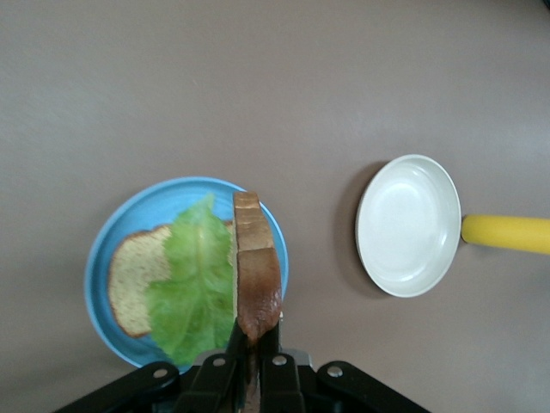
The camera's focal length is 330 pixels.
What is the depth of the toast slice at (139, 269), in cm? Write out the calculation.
Physical size ≈ 10.2 cm
Opposite edges: (139, 231), (139, 336)
Size in pixels = 336 − 231 = 105 px
Distance = focal length × physical size ÷ size in pixels = 330 × 10.2 ÷ 105 = 32.1 cm
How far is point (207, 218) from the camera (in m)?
0.347
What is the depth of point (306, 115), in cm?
40.8
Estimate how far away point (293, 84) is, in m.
0.397
